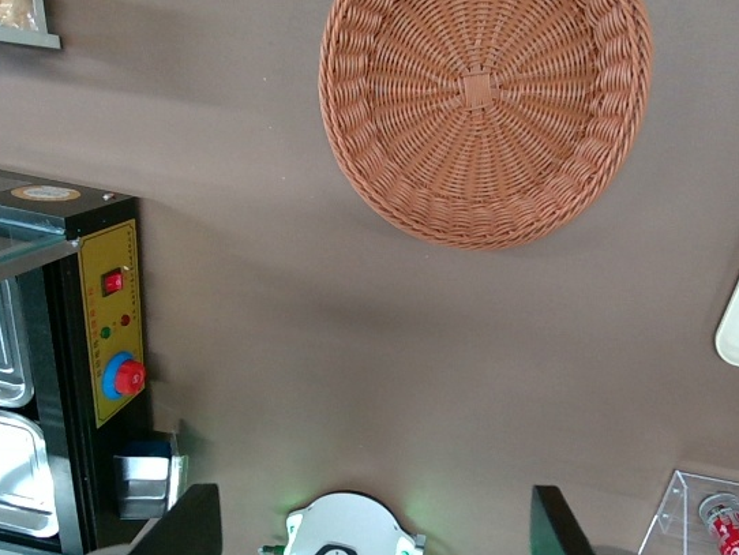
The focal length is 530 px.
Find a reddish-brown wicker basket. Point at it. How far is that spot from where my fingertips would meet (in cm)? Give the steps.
Where the fingertips would meet: pixel (380, 493), depth ≈ 16.3 cm
Reddish-brown wicker basket: pixel (484, 108), depth ≈ 51.5 cm
Ahead = object depth - fingertip depth = 51.5 - 16.3 = 35.2 cm
Right of the fingertips ≈ 7.6 cm
Down from the fingertips ≈ -26.3 cm
Distance = sqrt(ahead^2 + right^2 + down^2) = sqrt(35.2^2 + 7.6^2 + (-26.3)^2) = 44.6 cm
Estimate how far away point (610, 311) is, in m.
0.594
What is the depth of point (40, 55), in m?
0.558
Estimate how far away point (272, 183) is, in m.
0.583
